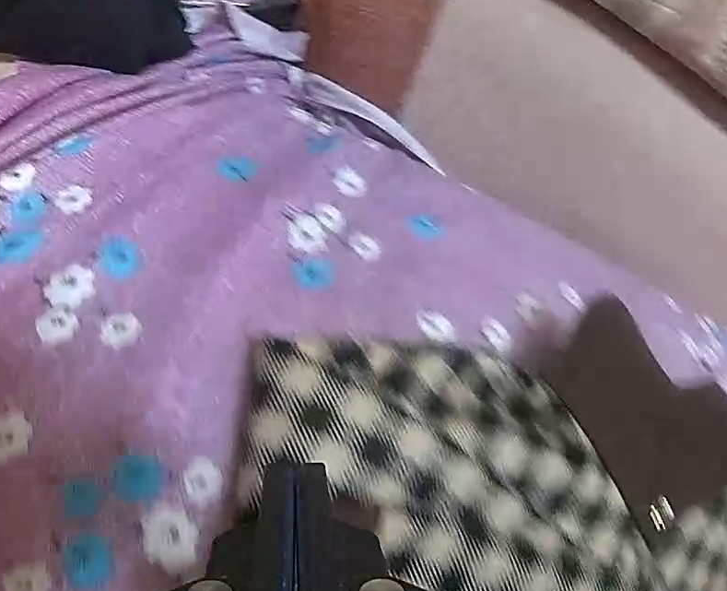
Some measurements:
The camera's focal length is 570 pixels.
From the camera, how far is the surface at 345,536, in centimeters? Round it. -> The camera is 9 cm from the surface at 345,536.
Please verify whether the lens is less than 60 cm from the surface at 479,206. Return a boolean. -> true
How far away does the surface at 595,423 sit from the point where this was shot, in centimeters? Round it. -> Looks like 28 cm.
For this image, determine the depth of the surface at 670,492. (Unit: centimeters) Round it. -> About 27 cm from the camera.
